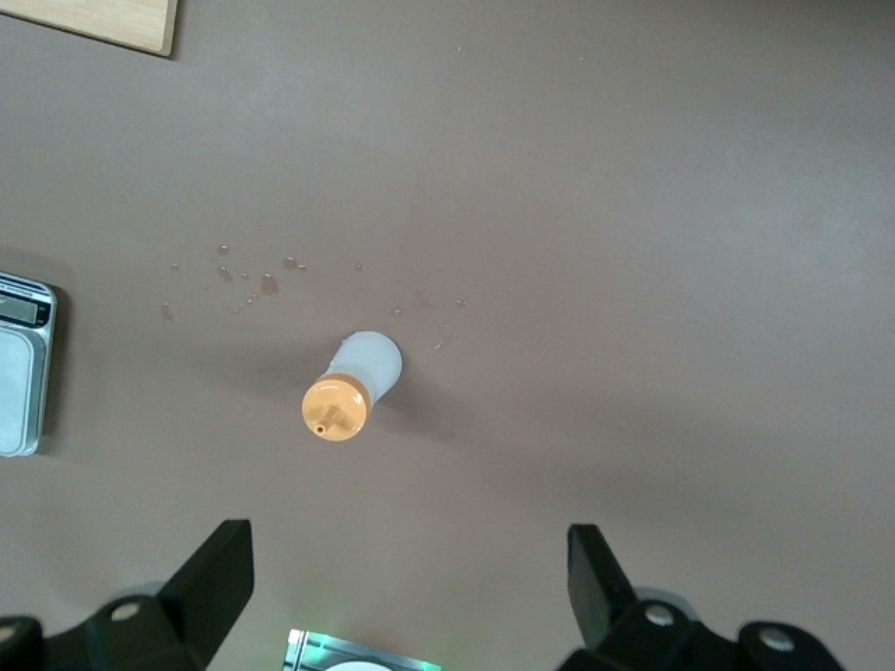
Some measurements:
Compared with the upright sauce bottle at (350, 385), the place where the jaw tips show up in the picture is lower.
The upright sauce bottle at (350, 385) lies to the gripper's left.
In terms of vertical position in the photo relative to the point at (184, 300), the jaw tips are further down.
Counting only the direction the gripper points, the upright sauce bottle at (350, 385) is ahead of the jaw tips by 27.3 cm.
